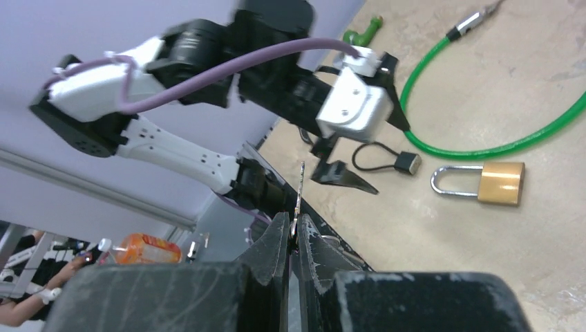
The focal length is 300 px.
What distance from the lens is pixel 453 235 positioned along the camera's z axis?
407 mm

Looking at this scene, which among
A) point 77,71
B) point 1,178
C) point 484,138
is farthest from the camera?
point 1,178

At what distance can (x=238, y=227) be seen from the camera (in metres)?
0.742

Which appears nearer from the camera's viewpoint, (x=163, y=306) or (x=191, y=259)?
(x=163, y=306)

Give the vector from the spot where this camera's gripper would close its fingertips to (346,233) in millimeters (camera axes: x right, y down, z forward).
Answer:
(86, 85, 379)

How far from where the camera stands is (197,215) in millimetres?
896

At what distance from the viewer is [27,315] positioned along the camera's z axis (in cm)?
140.4

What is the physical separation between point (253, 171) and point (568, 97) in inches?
19.23

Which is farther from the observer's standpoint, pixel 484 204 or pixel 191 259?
pixel 191 259

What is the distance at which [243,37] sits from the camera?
0.265m

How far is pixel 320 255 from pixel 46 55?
76.7cm

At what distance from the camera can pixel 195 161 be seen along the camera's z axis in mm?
523

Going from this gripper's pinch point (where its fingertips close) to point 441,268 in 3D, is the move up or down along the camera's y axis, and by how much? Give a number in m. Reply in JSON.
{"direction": "down", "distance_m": 0.105}

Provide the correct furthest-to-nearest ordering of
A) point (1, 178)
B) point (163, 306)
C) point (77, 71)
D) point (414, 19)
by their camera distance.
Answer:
point (1, 178), point (414, 19), point (77, 71), point (163, 306)

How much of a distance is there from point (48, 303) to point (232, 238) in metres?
1.254

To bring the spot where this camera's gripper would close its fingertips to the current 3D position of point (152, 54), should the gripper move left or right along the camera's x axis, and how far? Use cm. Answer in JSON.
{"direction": "left", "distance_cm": 15.1}

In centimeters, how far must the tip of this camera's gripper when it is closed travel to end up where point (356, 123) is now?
11.4

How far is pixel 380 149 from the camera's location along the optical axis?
0.555 m

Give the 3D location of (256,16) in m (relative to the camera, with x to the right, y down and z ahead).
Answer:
(-0.035, -0.125, 0.243)

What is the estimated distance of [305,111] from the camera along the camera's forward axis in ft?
1.029

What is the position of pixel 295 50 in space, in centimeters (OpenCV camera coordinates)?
(-0.2, -9.1, 23.0)

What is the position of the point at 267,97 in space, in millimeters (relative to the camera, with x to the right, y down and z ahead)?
(-32, -76, 314)

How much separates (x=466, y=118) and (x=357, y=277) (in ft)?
1.681

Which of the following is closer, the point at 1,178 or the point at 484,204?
the point at 484,204

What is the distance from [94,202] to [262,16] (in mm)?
854

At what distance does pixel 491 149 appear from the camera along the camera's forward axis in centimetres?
41.5

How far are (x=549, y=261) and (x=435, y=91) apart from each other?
12.36 inches
